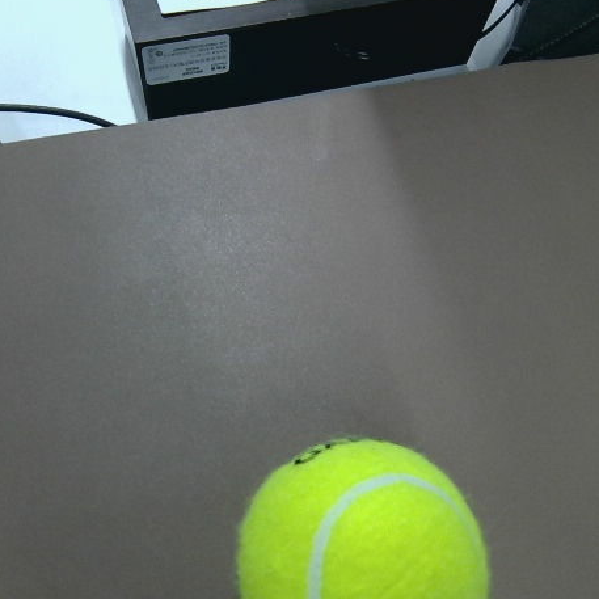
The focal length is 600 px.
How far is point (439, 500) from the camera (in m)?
0.150
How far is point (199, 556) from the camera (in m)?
0.200
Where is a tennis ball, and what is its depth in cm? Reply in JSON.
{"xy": [359, 519], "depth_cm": 14.2}
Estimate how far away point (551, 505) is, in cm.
21.6
